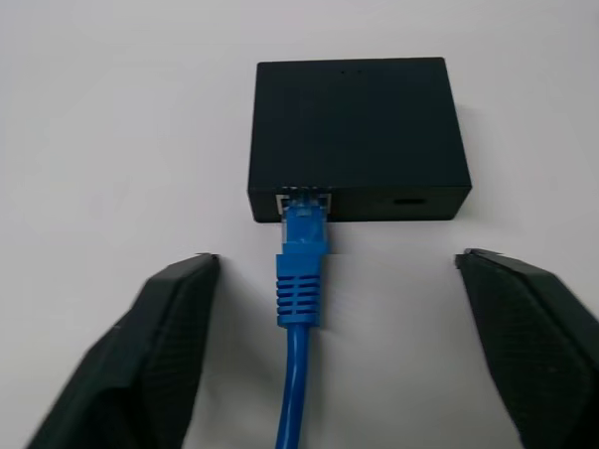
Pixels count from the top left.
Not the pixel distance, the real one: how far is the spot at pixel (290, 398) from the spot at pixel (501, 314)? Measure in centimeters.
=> 5
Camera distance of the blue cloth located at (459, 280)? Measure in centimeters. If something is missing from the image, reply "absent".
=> absent
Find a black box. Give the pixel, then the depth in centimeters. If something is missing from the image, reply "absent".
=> (354, 131), 10 centimetres
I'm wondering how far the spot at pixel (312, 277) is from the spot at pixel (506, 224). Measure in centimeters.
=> 6
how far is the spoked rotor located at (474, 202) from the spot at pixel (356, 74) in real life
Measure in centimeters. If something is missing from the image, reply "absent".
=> absent
